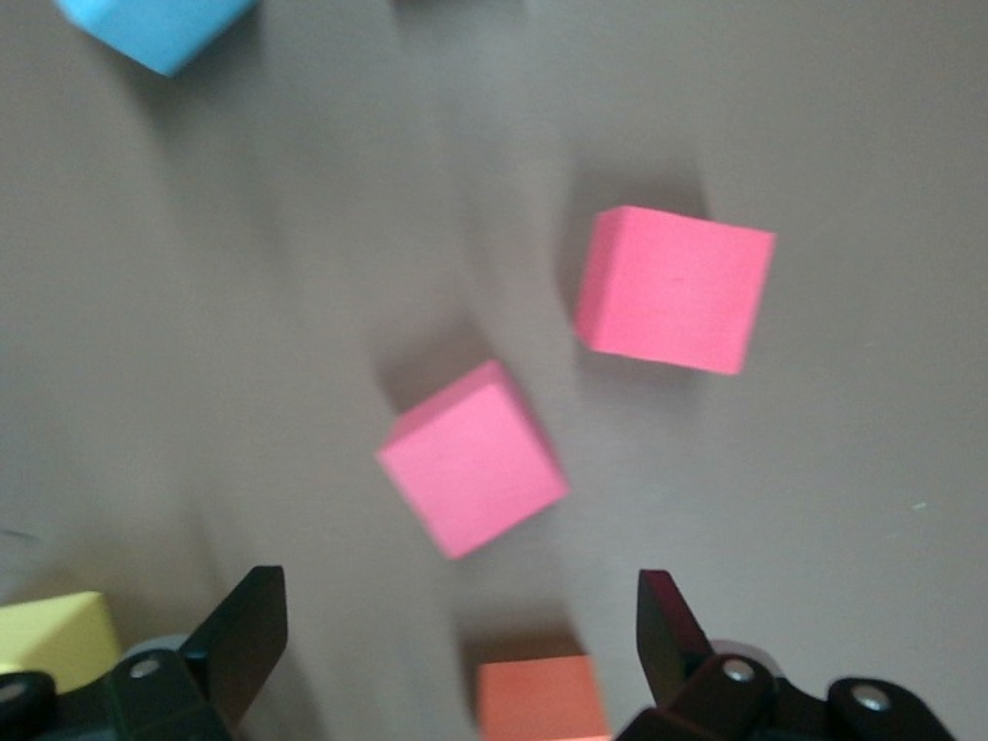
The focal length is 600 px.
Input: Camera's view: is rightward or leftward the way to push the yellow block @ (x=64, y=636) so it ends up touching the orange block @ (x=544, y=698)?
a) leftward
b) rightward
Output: b)
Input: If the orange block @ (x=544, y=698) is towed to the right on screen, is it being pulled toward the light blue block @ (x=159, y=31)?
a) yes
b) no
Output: b)
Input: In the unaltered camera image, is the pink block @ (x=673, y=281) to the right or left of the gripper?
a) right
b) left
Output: a)
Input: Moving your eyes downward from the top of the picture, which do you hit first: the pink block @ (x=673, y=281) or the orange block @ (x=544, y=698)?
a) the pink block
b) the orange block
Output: a)
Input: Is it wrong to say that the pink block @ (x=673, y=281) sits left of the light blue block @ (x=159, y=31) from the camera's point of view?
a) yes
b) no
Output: a)
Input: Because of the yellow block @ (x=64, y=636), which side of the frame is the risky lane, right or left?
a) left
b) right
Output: a)
